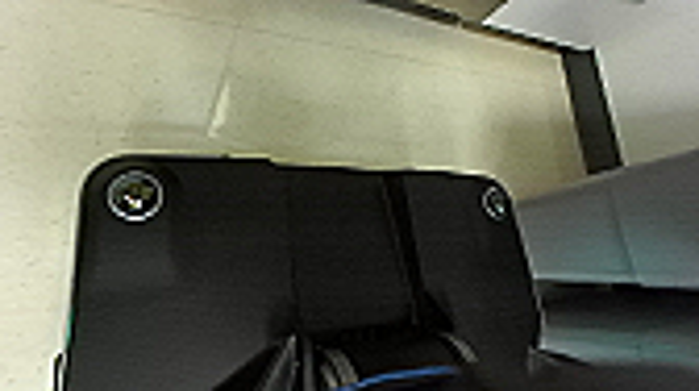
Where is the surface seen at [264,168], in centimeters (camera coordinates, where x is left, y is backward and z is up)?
(11.0, -49.0, 3.5)

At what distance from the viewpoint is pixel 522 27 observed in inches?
41.66

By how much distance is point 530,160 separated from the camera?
1.17 m

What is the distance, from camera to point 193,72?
767 mm

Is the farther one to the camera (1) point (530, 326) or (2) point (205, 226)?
(1) point (530, 326)

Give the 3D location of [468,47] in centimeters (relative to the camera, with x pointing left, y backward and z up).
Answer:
(-36.0, -114.5, 44.8)

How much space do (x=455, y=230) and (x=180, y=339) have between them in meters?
0.41

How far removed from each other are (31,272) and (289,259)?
439 mm

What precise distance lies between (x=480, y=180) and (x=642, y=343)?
0.42m

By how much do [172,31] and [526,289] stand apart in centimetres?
83.0

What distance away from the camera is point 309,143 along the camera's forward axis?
33.55 inches

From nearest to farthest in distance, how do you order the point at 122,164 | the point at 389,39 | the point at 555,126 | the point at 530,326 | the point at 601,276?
the point at 122,164 → the point at 530,326 → the point at 601,276 → the point at 389,39 → the point at 555,126

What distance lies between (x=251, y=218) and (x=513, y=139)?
95.1 centimetres

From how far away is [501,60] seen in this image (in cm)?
120.3

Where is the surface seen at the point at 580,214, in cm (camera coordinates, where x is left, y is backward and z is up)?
(-48.3, -78.9, -4.0)

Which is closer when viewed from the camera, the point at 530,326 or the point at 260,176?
the point at 260,176

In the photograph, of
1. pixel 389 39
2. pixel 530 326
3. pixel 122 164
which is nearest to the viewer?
pixel 122 164

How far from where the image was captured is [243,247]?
0.46 meters

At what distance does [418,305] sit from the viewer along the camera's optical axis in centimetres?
53.8

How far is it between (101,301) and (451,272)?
44.6cm

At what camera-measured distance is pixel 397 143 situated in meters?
0.96

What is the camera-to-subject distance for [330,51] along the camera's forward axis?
0.93m

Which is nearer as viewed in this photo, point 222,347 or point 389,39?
point 222,347
